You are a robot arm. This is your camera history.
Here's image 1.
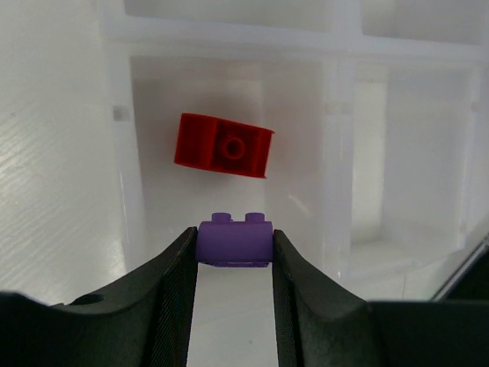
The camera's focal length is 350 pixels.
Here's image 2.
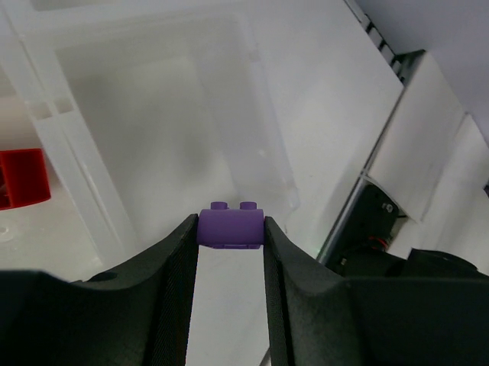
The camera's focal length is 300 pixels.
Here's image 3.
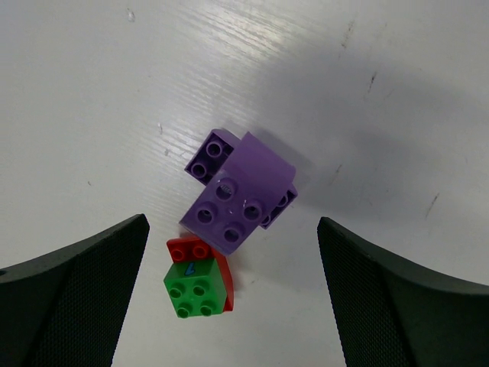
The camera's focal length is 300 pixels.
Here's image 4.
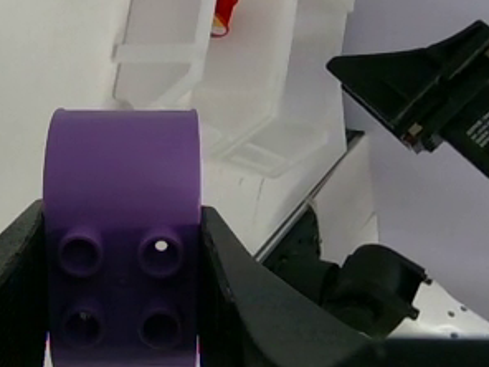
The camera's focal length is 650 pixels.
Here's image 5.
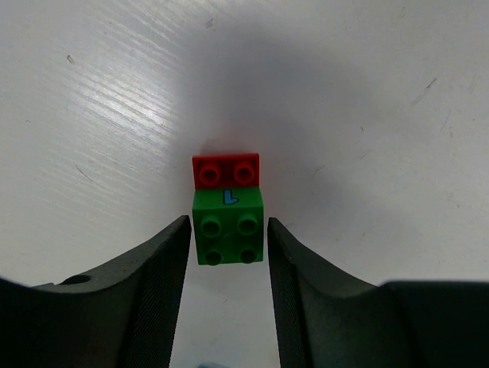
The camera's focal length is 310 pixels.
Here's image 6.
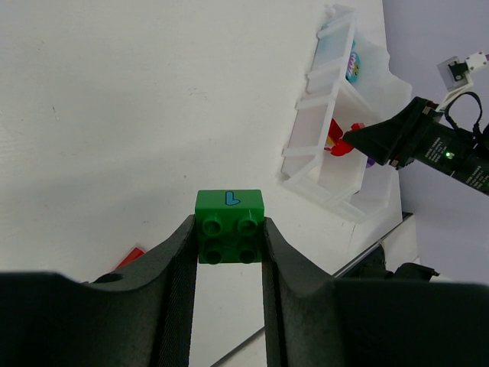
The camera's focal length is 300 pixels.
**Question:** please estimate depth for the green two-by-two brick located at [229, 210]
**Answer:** Roughly 5.2 inches from the viewpoint.

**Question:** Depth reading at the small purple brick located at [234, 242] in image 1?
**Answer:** About 5.5 inches from the camera.

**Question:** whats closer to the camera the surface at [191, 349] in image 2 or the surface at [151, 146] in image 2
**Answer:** The surface at [151, 146] in image 2 is in front.

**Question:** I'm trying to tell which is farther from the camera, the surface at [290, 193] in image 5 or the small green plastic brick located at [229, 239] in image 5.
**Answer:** the surface at [290, 193] in image 5

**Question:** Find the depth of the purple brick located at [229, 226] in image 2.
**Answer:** Close to 5.4 inches.

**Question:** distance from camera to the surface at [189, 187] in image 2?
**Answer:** 10.0 inches from the camera.

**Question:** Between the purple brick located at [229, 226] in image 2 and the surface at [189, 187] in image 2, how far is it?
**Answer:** It's about 4.8 inches.

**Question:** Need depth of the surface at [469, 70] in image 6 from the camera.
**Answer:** About 14.4 inches.

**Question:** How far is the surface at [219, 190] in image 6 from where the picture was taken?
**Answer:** Roughly 5.8 inches.

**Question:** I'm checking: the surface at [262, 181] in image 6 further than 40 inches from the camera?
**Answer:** no

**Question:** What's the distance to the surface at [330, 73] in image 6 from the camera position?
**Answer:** Roughly 19.3 inches.

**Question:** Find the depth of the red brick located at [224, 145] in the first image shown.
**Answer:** The red brick located at [224, 145] in the first image shown sits about 8.2 inches away.

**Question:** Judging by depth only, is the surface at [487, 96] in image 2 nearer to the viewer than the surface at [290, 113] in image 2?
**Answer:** no

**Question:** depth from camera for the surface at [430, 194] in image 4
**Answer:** Looks like 37.2 inches.

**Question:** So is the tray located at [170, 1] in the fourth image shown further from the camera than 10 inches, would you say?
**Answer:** yes

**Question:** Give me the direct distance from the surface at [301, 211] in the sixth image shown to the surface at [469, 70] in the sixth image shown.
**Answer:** approx 12.3 inches

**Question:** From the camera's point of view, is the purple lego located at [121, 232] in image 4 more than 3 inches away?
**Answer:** yes

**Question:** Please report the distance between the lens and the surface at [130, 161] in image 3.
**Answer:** Roughly 8.0 inches.

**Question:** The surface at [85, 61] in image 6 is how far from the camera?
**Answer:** Looks like 12.6 inches.

